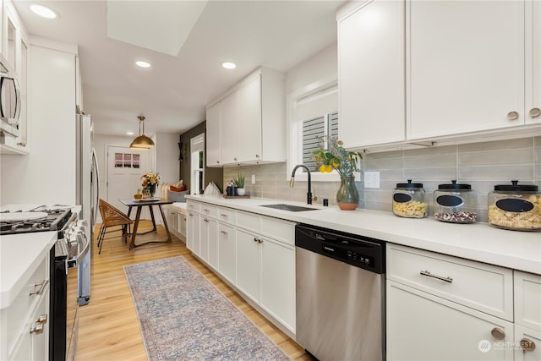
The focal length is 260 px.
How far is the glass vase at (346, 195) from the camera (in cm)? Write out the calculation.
Endpoints: (347, 176), (347, 210)
Actual span ~ 25.5 cm
Apparent span = 210 - 176 = 34 px
Distance from the camera = focal length * actual span / apparent span = 260 * 25.5 / 34 = 195.0 cm
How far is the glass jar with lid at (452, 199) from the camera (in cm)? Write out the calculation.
Endpoints: (433, 203), (477, 203)
Actual span ~ 23.5 cm
Apparent span = 477 - 433 = 44 px
Distance from the camera = focal length * actual span / apparent span = 260 * 23.5 / 44 = 138.9 cm
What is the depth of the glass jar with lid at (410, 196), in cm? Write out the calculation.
Endpoints: (410, 179), (410, 218)
Actual span ~ 23.2 cm
Apparent span = 218 - 179 = 39 px
Distance from the camera = focal length * actual span / apparent span = 260 * 23.2 / 39 = 154.7 cm
